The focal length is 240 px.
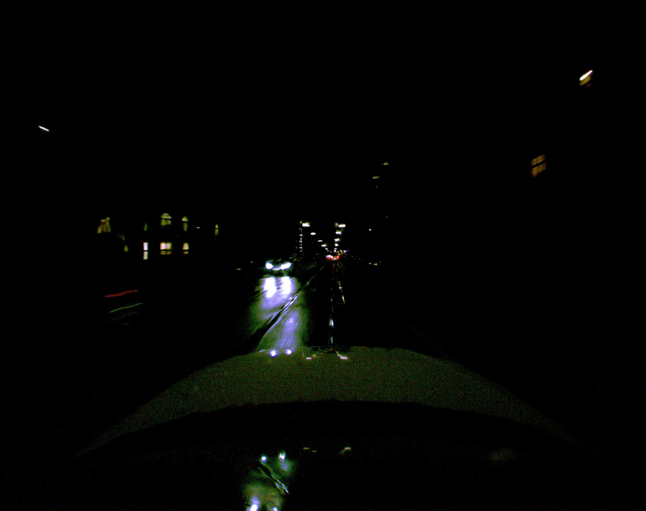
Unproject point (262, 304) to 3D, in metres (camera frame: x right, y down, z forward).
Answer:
(-2.00, 1.54, 7.45)

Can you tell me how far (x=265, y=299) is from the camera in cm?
843

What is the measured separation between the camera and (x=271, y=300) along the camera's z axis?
8.08 metres

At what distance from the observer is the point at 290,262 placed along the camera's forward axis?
2153cm

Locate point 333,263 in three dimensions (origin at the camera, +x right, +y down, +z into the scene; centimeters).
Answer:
(150, 232, 5956)

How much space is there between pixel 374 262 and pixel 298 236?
3406 cm

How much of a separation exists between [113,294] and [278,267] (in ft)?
53.4

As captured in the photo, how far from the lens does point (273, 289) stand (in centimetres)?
1108

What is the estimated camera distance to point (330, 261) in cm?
5964

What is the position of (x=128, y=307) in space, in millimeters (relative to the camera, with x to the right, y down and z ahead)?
(-4121, 1079, 4995)

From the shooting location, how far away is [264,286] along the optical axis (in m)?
12.3

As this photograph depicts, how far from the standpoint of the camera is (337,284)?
12534 millimetres

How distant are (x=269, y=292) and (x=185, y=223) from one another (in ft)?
93.0

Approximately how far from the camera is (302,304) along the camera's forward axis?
765 centimetres

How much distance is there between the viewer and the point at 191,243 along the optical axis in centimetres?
3307
